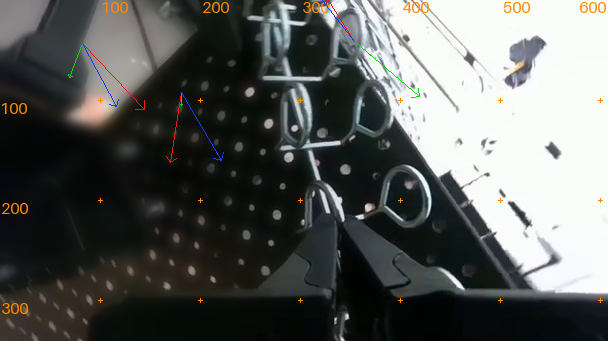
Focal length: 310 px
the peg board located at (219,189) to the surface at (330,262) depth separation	13.4 cm
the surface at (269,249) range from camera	18.9 cm
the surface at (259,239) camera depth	19.2 cm
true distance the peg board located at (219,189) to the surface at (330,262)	14.9 cm
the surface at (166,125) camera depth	21.6 cm
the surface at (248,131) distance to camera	19.3 cm
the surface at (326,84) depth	17.6 cm
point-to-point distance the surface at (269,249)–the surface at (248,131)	7.5 cm
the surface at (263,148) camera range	19.0 cm
